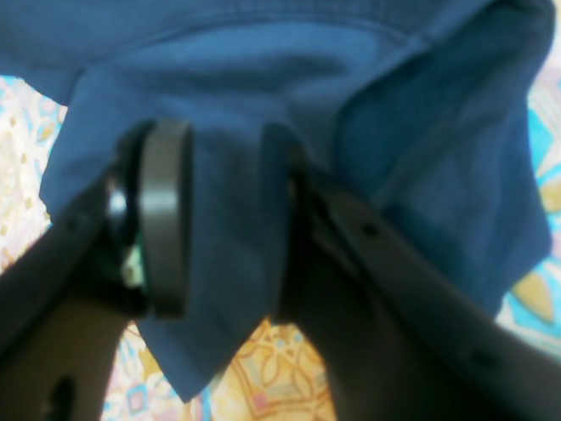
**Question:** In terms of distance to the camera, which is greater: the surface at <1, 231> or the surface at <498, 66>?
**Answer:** the surface at <1, 231>

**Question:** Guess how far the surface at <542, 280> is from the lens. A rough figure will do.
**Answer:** roughly 15 centimeters

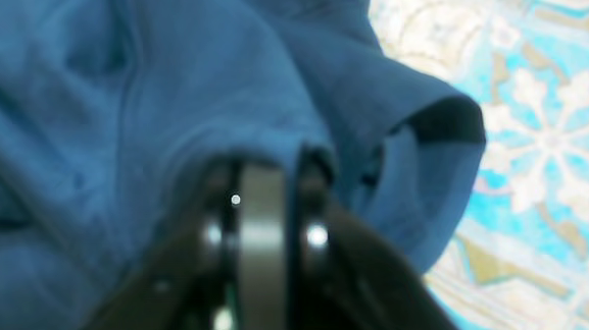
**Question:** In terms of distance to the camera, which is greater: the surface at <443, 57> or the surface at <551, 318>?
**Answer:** the surface at <443, 57>

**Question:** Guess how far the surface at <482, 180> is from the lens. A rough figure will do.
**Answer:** roughly 22 centimeters

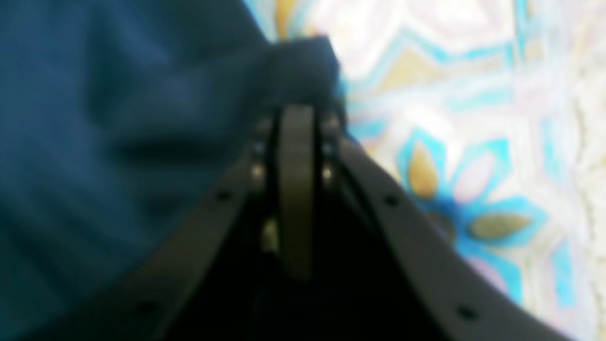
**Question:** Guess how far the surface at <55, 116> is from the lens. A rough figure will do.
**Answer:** roughly 14 centimeters

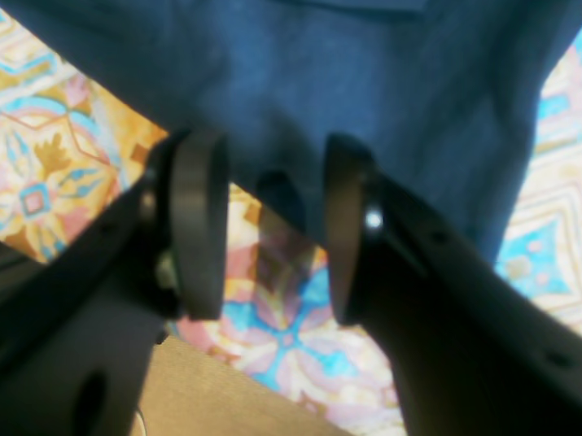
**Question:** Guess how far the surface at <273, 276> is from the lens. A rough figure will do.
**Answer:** roughly 18 centimeters

